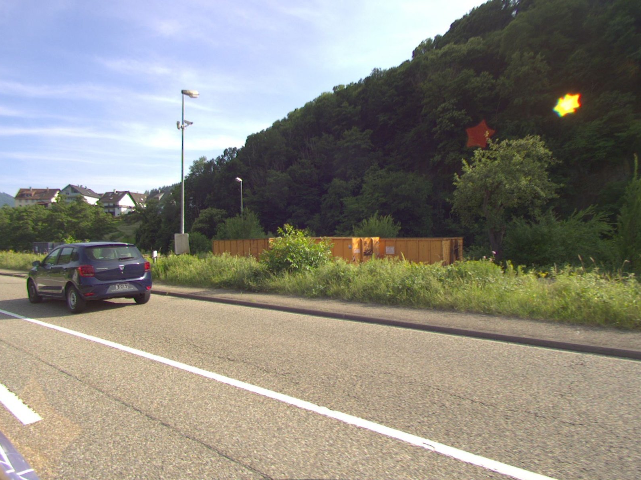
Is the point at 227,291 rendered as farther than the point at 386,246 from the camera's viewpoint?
No

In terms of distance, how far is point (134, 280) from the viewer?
7857mm

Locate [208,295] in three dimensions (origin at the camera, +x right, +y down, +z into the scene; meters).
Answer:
(-2.93, 1.40, 10.37)

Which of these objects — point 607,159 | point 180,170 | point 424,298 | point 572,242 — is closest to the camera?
point 424,298

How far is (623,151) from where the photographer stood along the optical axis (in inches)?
2893

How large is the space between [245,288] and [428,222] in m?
69.6

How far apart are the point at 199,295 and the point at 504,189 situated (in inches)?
706

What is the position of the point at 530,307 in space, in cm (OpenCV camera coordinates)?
(359, 112, 695)

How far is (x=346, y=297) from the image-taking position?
350 inches

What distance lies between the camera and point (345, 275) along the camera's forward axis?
9507 millimetres

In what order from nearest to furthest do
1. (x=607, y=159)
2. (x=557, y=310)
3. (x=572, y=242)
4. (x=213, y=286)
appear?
(x=557, y=310) < (x=213, y=286) < (x=572, y=242) < (x=607, y=159)

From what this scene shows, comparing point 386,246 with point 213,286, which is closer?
point 213,286

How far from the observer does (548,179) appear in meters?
23.5

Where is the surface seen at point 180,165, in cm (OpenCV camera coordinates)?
(-620, -320, 1744)

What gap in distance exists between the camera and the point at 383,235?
29.9 m

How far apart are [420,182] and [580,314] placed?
74.0 metres

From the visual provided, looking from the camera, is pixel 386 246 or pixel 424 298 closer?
pixel 424 298

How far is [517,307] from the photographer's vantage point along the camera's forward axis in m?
7.02

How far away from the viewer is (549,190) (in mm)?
22362

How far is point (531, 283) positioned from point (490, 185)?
60.2ft

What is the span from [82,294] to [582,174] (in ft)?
285

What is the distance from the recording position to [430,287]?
27.3ft

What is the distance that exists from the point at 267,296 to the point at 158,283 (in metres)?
2.64
